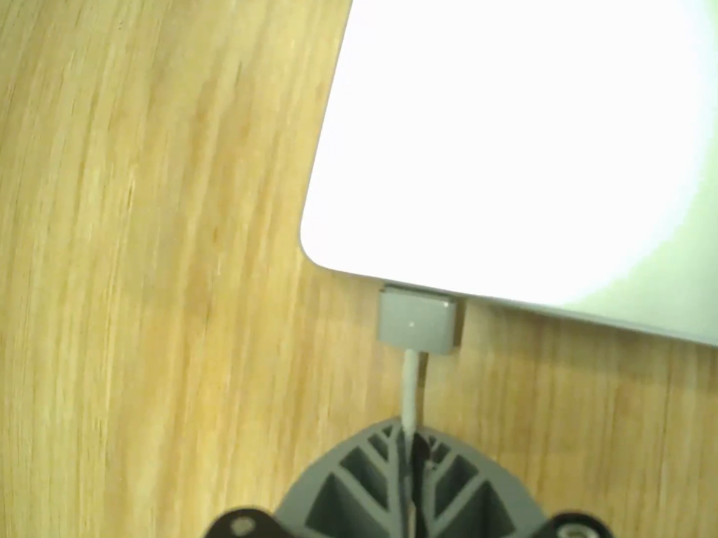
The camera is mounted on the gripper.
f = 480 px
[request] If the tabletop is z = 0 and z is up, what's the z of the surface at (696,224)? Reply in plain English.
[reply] The surface at (696,224) is 0.017m above the tabletop.
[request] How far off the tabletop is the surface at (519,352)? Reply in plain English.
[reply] Measured up from the tabletop, the surface at (519,352) is at 0.000m.
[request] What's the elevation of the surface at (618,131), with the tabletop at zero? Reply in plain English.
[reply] Relative to the tabletop, the height of the surface at (618,131) is 0.018m.
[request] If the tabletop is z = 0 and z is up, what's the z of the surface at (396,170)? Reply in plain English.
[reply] Relative to the tabletop, the height of the surface at (396,170) is 0.019m.
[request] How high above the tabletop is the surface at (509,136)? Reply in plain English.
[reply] Relative to the tabletop, the height of the surface at (509,136) is 0.019m.
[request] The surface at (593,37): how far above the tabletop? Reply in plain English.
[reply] The surface at (593,37) is 0.019m above the tabletop.
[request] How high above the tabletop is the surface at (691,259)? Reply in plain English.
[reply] Measured up from the tabletop, the surface at (691,259) is at 0.016m.
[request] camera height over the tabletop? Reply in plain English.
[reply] The lens's height over the tabletop is 0.121m.
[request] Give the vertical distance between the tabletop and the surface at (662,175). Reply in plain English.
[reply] Relative to the tabletop, the height of the surface at (662,175) is 0.018m.
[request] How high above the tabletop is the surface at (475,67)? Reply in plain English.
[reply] Measured up from the tabletop, the surface at (475,67) is at 0.019m.
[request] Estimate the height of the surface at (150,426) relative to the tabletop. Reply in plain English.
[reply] Measured up from the tabletop, the surface at (150,426) is at 0.000m.
